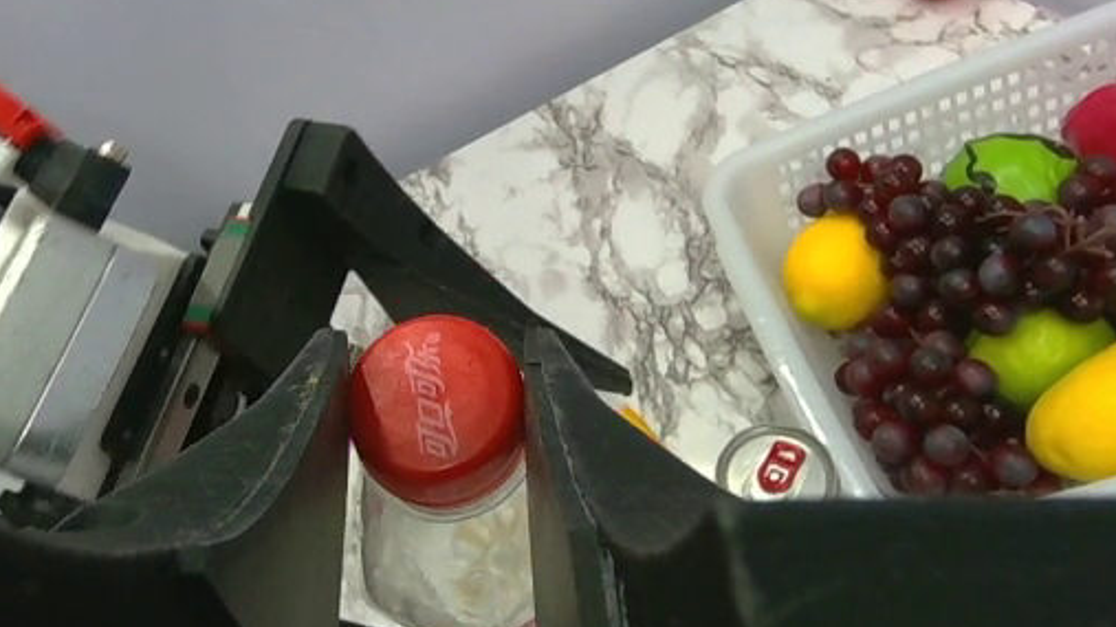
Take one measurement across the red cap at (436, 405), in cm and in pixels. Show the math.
Physical size ≈ 3.0 cm
Edges: (436, 315), (436, 507)
Size in pixels = 507 − 315 = 192 px
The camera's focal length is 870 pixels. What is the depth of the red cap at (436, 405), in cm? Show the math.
Depth = focal length × physical size / size in pixels = 870 × 3.0 / 192 = 13.6 cm
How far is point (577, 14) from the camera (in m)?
0.802
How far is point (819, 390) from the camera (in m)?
0.423
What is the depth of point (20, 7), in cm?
65.4
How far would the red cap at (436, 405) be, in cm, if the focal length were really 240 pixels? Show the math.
Depth = focal length × physical size / size in pixels = 240 × 3.0 / 192 = 3.8 cm
